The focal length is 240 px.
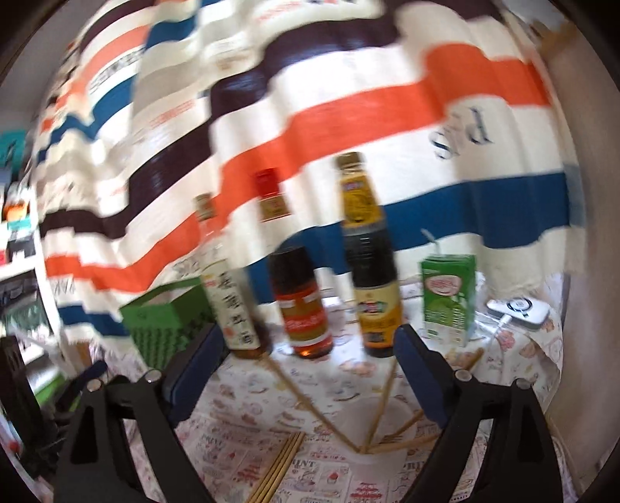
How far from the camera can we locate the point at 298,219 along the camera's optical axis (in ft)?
0.979

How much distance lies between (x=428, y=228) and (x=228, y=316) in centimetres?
29.6

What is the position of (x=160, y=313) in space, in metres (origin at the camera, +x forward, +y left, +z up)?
(0.285, 0.210, -0.075)

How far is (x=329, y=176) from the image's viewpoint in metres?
0.260

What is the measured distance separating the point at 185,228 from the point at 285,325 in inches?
9.76

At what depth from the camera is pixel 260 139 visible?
0.297 m

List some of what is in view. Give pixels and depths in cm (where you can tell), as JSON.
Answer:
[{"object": "green drink carton", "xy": [448, 298], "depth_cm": 24.1}, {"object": "clear cup", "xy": [388, 457]}]

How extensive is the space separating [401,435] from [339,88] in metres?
0.401

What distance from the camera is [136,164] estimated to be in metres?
0.286

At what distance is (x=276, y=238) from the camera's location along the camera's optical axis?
0.295m

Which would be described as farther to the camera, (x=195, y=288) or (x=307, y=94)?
(x=195, y=288)

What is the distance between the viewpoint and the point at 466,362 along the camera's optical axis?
227mm

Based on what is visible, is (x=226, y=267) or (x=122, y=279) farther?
(x=122, y=279)

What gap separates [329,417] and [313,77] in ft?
1.509

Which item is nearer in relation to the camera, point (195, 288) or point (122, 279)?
point (195, 288)

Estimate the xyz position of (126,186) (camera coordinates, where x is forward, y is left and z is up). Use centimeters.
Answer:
(30.0, 30.7, 12.6)

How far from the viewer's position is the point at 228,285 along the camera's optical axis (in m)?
0.308

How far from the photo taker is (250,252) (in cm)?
32.4
